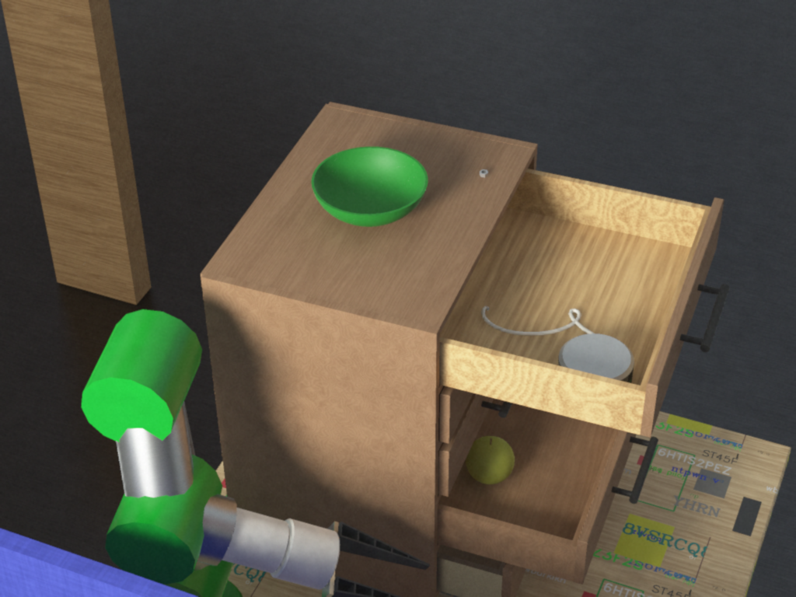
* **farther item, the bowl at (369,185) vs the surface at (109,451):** The surface at (109,451)
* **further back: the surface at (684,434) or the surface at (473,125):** The surface at (473,125)
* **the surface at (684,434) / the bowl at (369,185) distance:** 66 cm
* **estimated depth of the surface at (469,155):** 194 cm
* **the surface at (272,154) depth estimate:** 397 cm
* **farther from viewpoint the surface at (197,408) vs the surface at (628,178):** The surface at (628,178)
